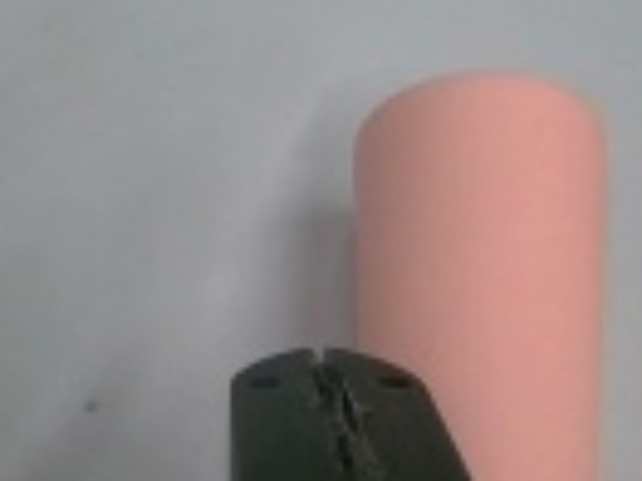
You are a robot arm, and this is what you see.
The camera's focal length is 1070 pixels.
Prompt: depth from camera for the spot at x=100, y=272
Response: Around 0.137 meters.

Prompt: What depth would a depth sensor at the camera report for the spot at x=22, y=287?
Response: Roughly 0.134 meters.

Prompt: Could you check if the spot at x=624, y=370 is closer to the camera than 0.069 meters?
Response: No

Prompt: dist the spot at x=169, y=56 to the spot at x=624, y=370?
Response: They're about 0.077 meters apart.

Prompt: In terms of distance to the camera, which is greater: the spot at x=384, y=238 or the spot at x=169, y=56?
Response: The farther one is the spot at x=169, y=56.

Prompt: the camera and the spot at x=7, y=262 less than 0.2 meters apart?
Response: Yes

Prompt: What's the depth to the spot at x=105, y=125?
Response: Depth: 0.148 meters.

